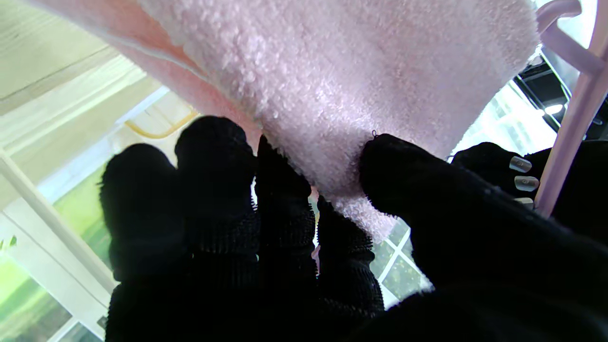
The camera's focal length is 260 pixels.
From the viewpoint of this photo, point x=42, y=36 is 9.2 inches away.
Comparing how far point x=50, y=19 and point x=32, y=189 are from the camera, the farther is point x=32, y=189.
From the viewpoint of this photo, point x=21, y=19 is 8.2 inches away.
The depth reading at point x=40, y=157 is 14.9 inches.
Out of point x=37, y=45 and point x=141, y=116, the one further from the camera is point x=141, y=116.
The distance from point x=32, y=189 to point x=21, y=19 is 6.7 inches.
